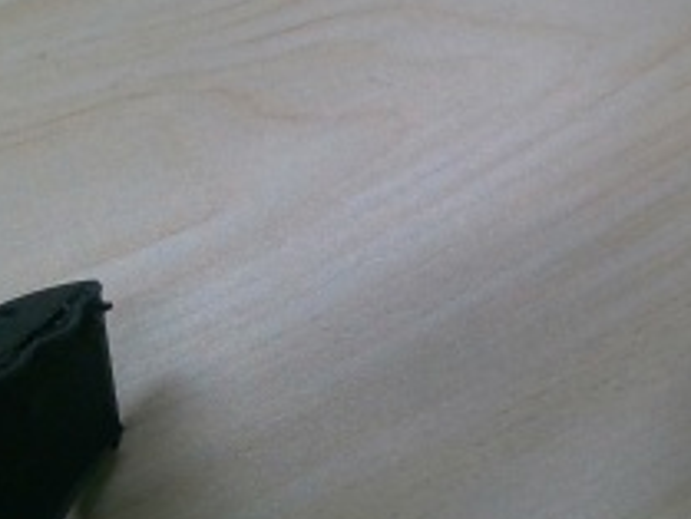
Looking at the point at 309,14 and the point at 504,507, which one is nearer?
the point at 504,507

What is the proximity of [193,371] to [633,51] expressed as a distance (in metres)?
0.09

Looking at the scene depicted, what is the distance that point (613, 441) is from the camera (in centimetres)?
9.4

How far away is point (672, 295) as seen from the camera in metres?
0.10

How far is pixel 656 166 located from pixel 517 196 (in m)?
0.02

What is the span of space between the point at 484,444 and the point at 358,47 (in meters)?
0.07

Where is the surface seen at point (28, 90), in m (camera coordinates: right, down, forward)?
(-0.054, -0.029, 0.128)

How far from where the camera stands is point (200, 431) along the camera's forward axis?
9.9 cm

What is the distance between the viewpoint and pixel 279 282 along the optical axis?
0.354ft

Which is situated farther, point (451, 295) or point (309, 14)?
point (309, 14)

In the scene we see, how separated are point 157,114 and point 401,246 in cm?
4.8

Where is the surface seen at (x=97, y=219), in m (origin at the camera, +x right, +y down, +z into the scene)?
(-0.038, -0.006, 0.115)

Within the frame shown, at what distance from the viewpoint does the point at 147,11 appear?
0.442ft

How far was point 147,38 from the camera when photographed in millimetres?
132

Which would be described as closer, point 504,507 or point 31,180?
point 504,507

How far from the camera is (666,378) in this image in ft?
0.32

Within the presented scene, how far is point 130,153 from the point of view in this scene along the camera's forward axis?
0.12m

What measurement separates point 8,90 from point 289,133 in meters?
0.05

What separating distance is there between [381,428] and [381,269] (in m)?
0.02

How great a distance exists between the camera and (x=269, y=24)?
0.431ft

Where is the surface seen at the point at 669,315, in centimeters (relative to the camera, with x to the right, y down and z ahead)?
(4.8, 0.8, 10.2)
